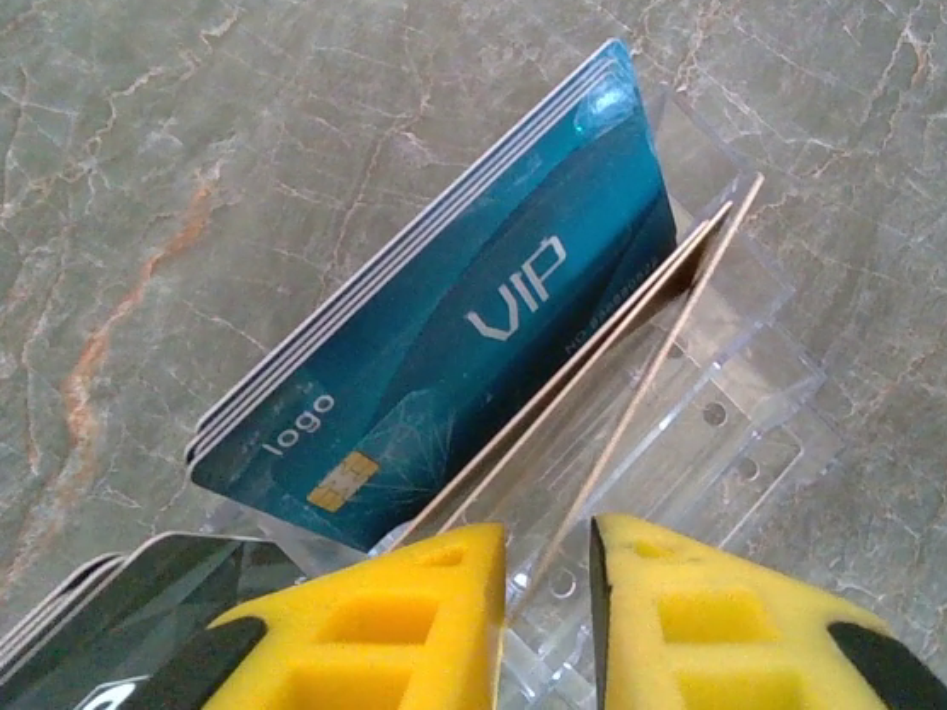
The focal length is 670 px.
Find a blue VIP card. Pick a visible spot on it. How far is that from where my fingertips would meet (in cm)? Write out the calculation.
Where the fingertips would meet: pixel (545, 550), depth ≈ 9.4 cm
Blue VIP card: pixel (346, 429), depth ≈ 10.3 cm
Ahead = object depth - fingertip depth = 10.3 - 9.4 = 0.9 cm
Right of the fingertips ≈ -3.1 cm
Down from the fingertips ≈ -1.5 cm
Distance = √(ahead² + right² + down²) = √(0.9² + (-3.1)² + (-1.5)²) = 3.6 cm
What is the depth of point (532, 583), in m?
0.194
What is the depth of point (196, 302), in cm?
20.1
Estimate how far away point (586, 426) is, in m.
0.204
